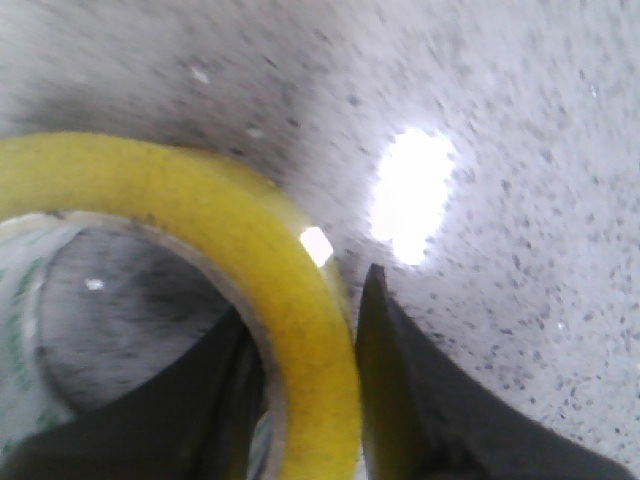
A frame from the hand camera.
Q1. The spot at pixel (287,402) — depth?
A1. 0.098m

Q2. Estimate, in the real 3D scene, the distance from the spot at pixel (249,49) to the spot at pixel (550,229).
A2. 0.100m

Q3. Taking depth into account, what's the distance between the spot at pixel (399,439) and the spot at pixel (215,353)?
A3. 0.033m

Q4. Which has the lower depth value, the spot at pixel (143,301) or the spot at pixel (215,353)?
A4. the spot at pixel (215,353)

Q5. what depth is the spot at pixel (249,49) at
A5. 0.138m

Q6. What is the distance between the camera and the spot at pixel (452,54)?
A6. 0.138m

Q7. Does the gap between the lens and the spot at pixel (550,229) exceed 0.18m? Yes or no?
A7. no

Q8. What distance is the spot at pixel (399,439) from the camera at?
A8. 0.078m

